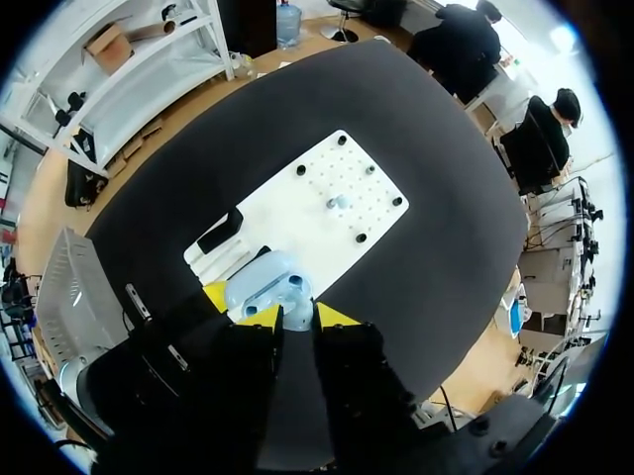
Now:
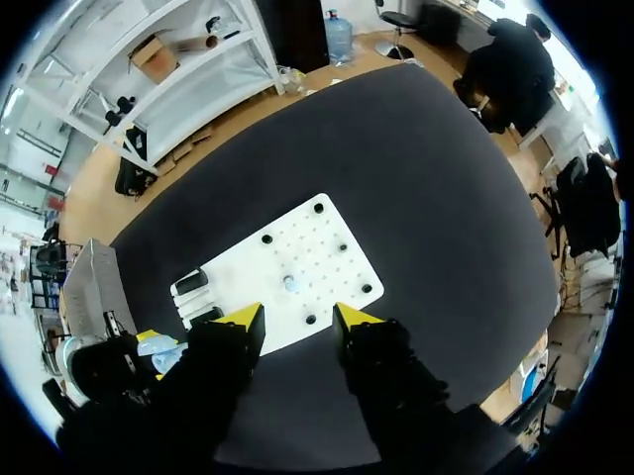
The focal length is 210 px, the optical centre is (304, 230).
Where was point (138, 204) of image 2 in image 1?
[92, 211]
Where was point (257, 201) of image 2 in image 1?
[278, 141]
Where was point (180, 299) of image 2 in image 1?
[203, 261]
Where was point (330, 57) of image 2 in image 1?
[278, 42]
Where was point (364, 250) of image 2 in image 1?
[386, 173]
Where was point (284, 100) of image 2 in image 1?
[234, 84]
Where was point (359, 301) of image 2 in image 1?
[393, 214]
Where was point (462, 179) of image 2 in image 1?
[437, 122]
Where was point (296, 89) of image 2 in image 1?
[246, 73]
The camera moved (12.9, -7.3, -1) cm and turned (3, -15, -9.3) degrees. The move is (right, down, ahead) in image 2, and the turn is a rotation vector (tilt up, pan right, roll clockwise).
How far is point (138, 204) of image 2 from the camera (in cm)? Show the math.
Match in image 1: (92, 211)
Lens distortion: too large to triangulate
Depth by eye ≈ 129.0 cm
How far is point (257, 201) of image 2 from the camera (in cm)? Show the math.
Match in image 1: (278, 141)
Lens distortion: too large to triangulate
Depth by eye ≈ 30.4 cm
